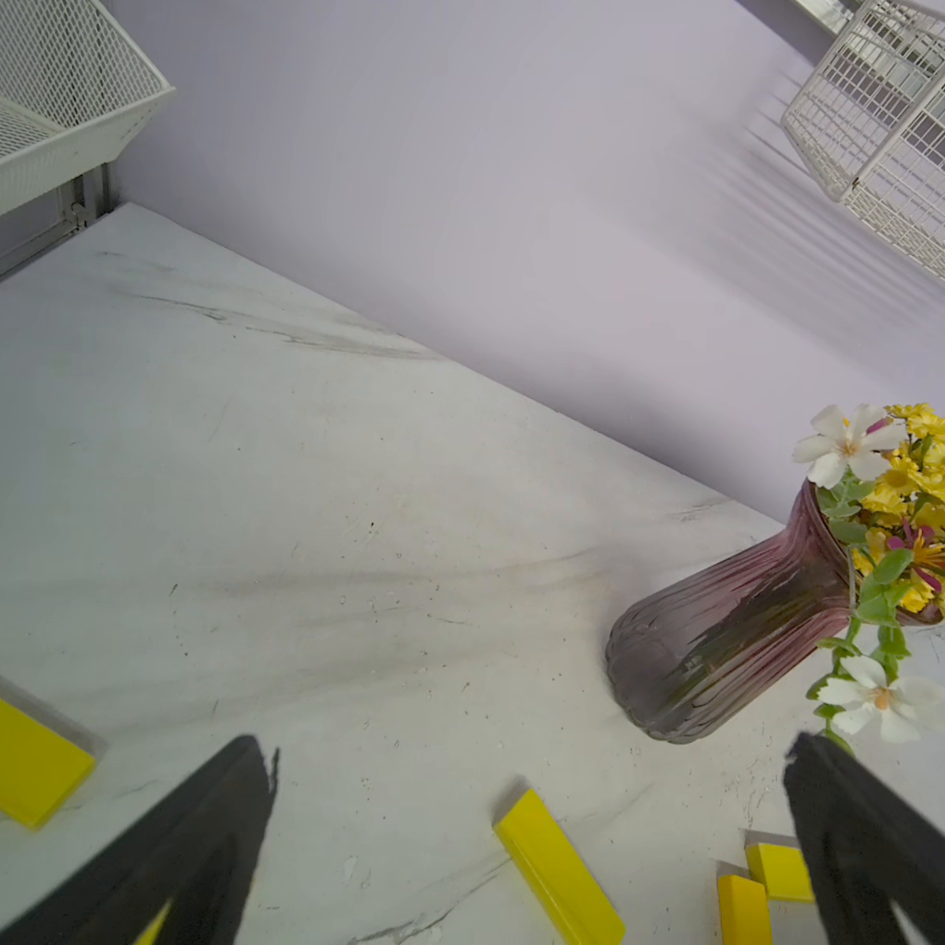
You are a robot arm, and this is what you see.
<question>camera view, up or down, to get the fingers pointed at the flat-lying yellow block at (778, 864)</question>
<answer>Going by the hand-eye camera, the hand must shift toward the flat-lying yellow block at (778, 864) down.</answer>
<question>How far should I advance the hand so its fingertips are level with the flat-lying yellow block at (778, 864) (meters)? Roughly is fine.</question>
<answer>The axial distance from the jaws to the flat-lying yellow block at (778, 864) is 0.17m.</answer>
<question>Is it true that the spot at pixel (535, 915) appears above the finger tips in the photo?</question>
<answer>No.</answer>
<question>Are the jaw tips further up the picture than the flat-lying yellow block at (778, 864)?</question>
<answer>Yes.</answer>
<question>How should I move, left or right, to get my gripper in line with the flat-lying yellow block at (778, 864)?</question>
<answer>To center on the flat-lying yellow block at (778, 864), the arm must translate right.</answer>
